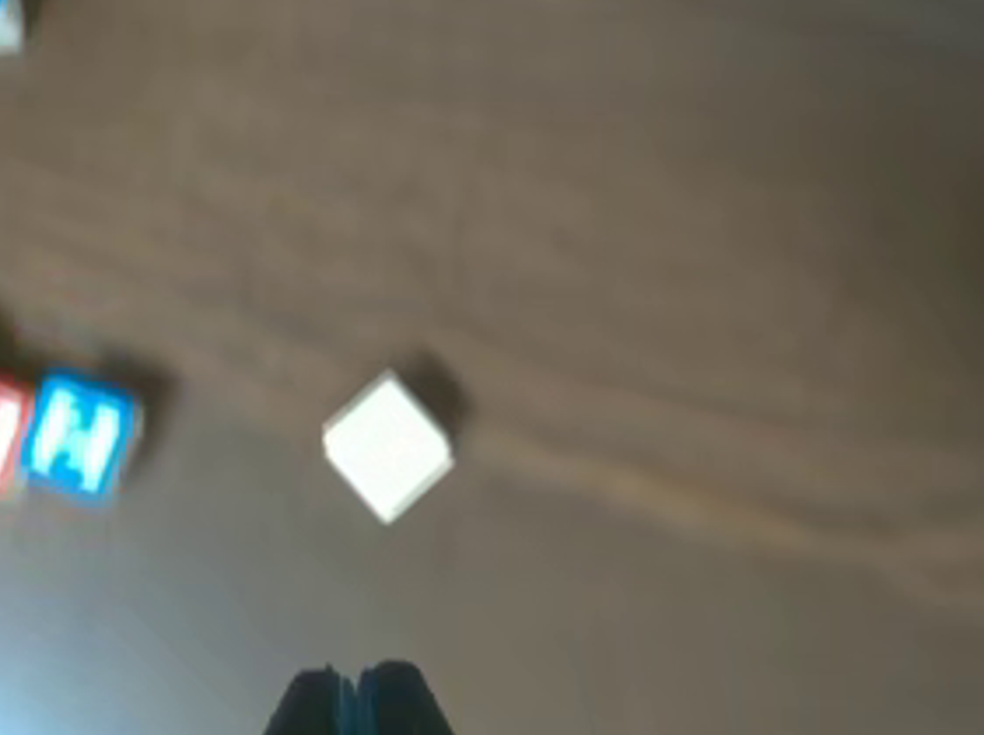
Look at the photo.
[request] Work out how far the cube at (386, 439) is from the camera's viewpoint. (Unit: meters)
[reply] 0.36
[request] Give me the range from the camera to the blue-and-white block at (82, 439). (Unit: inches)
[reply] 14
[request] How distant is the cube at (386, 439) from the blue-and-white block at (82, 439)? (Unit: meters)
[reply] 0.10
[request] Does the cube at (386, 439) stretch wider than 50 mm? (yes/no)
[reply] No
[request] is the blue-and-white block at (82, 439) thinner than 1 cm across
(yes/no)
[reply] No
